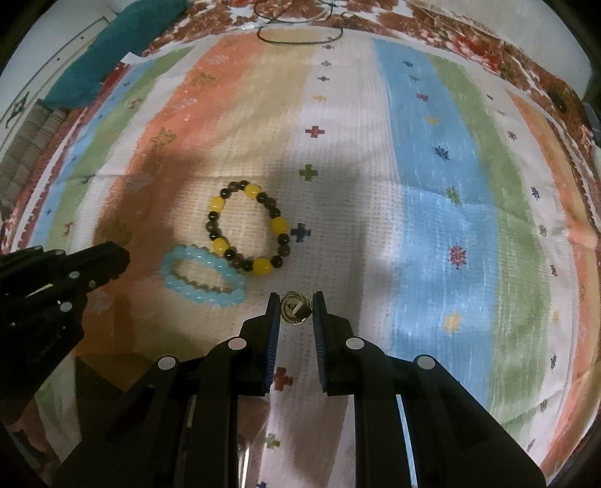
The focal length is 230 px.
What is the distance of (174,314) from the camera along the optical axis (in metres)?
0.167

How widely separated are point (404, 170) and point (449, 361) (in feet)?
0.582

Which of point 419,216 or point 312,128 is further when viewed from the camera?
point 312,128

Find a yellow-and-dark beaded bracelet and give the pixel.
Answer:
(247,229)

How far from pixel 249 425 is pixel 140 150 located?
0.323m

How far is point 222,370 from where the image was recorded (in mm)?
64

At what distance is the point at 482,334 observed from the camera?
14.6 cm

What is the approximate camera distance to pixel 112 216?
0.645ft

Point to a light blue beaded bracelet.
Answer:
(203, 276)

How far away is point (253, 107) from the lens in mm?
239

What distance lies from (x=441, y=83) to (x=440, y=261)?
0.320 m

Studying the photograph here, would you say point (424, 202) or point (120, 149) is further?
point (120, 149)

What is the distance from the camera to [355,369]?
0.070 m

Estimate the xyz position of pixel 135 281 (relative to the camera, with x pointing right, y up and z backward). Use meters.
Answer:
(-0.153, -0.033, -0.174)

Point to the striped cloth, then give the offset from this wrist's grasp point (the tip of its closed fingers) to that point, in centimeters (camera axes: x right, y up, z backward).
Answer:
(431, 225), offset (11.4, 5.5, -4.9)

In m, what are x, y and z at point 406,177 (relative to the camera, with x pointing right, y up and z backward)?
(0.100, 0.064, -0.194)

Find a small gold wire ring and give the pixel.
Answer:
(296,308)

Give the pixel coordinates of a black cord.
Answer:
(300,43)

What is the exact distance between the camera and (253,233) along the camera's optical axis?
0.615ft

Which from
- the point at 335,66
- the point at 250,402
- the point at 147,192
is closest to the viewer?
the point at 250,402

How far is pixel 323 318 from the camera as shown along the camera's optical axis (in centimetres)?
9.6

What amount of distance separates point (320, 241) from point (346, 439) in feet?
0.527
